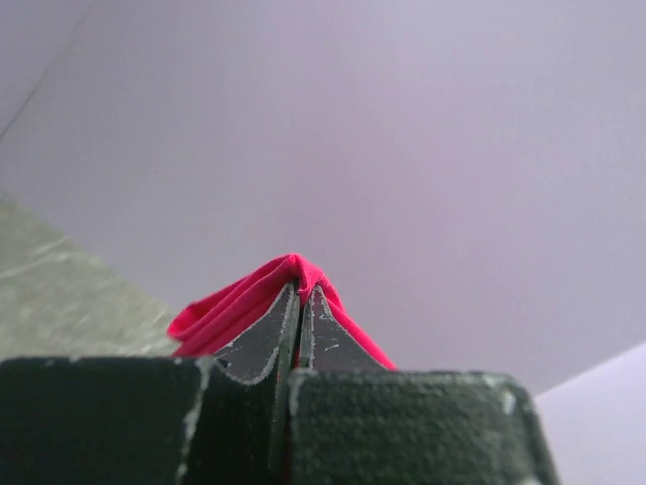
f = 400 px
- Pixel (462, 359): how much farther than pixel (18, 239)? In cm, please. Format: JSON
- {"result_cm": 25.2}
- What's the range from the camera to pixel (620, 187)? In cm, please. Format: JSON
- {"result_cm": 68.4}
- How far back from the lens is pixel (404, 23)? In cm, please. Format: JSON
- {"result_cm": 56.6}
